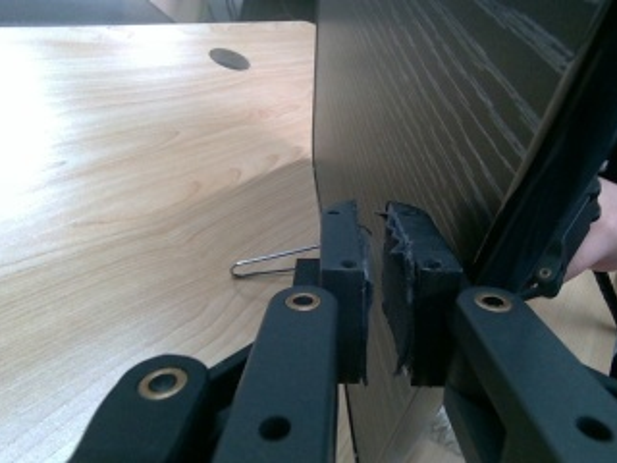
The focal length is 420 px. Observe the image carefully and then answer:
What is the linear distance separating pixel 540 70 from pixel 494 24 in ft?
0.061

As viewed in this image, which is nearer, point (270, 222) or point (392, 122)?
point (392, 122)

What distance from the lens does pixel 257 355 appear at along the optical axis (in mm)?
61

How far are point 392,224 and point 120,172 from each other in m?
0.275

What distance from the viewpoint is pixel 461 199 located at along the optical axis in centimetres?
8.9

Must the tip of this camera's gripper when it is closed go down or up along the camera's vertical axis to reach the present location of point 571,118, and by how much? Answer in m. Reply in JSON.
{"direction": "up", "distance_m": 0.018}

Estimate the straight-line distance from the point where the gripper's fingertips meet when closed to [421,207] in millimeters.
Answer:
21

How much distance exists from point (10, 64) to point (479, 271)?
42.3 centimetres

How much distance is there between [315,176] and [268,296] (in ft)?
0.500

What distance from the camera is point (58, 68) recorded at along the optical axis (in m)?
0.380

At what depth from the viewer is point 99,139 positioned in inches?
13.19

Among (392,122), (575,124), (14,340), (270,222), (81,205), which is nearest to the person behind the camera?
(575,124)

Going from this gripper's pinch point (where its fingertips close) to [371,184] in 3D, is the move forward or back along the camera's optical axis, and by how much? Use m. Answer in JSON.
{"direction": "forward", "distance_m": 0.086}

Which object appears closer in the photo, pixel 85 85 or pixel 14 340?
pixel 14 340

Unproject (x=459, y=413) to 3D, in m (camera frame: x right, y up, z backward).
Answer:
(0.026, -0.032, -0.071)

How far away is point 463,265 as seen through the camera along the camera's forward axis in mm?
87

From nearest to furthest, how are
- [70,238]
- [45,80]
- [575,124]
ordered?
[575,124], [70,238], [45,80]

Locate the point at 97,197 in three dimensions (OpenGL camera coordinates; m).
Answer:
(-0.145, 0.023, -0.296)

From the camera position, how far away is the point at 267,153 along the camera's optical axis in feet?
1.317

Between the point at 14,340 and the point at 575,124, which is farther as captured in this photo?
the point at 14,340

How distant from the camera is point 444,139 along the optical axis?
9.7cm

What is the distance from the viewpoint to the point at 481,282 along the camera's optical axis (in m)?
0.081

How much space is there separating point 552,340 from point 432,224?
4.1 cm

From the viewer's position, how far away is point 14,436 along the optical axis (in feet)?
0.625

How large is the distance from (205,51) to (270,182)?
227 mm

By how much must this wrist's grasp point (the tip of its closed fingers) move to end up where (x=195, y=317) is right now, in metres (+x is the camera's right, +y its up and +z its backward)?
(-0.084, -0.050, -0.148)

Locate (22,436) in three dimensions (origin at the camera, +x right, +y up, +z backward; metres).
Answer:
(-0.127, -0.091, -0.191)
